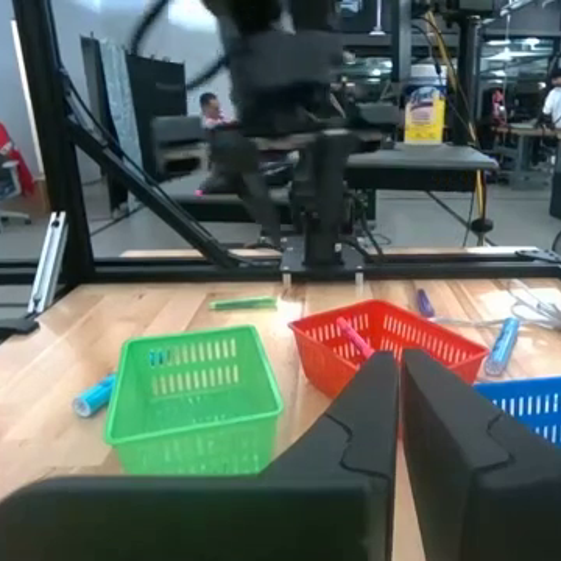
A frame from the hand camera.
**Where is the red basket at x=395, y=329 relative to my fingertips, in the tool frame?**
right: 3.4 cm, down: 16.6 cm, forward: 36.5 cm

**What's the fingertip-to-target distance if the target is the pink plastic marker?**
approx. 38.9 cm

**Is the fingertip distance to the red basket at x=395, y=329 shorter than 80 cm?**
yes

